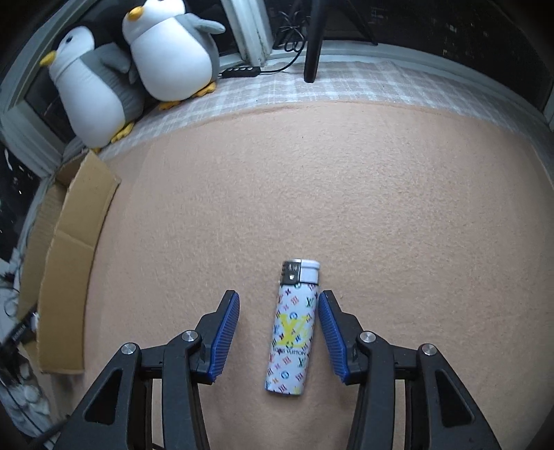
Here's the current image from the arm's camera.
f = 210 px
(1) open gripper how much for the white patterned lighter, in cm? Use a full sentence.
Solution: The span of the white patterned lighter from edge to edge is 2.2 centimeters.
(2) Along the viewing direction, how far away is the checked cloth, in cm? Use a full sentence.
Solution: The depth of the checked cloth is 21.2 centimeters.
